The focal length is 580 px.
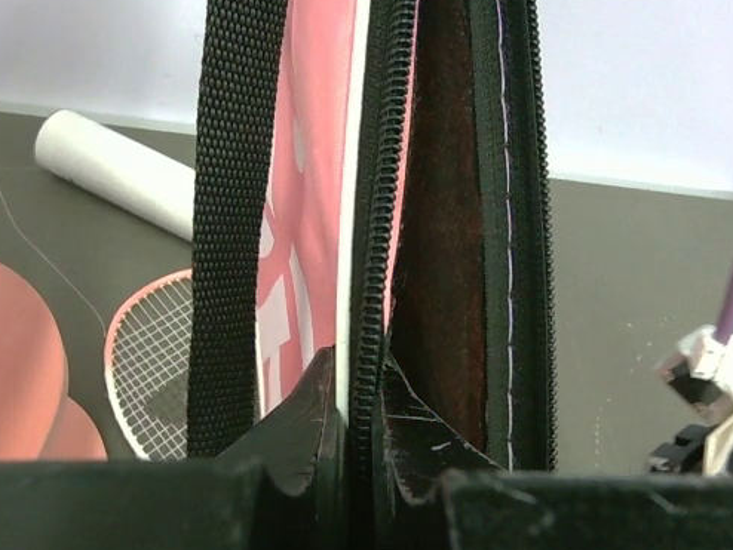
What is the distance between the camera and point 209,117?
0.441 ft

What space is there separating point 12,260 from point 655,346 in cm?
67.2

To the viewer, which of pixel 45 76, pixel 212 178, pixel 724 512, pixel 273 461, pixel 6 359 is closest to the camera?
pixel 724 512

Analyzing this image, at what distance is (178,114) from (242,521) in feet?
2.38

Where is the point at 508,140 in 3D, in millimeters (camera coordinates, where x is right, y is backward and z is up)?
(27, -113, 26)

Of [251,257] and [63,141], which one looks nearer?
[251,257]

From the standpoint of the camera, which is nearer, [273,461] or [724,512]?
[724,512]

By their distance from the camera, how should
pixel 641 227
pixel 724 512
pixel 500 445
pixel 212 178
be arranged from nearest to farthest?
pixel 724 512 < pixel 500 445 < pixel 212 178 < pixel 641 227

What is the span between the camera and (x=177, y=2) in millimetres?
583

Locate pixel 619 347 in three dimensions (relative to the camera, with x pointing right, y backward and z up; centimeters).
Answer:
(27.8, -64.1, -8.0)

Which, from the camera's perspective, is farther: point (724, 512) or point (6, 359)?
point (6, 359)

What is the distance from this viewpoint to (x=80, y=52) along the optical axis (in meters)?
0.62

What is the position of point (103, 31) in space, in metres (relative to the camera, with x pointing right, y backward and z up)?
(-0.276, -0.601, 0.255)

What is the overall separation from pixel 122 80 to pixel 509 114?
2.121ft

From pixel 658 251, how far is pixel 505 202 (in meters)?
0.72

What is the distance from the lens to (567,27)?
642 mm

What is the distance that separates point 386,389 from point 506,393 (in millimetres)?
24

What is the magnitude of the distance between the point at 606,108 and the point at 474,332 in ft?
2.33

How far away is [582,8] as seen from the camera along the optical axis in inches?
24.61

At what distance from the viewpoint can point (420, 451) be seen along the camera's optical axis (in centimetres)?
8.3

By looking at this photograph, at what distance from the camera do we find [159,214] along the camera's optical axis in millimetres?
562

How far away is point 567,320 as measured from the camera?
64.5cm

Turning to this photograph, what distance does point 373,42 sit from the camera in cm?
10.3
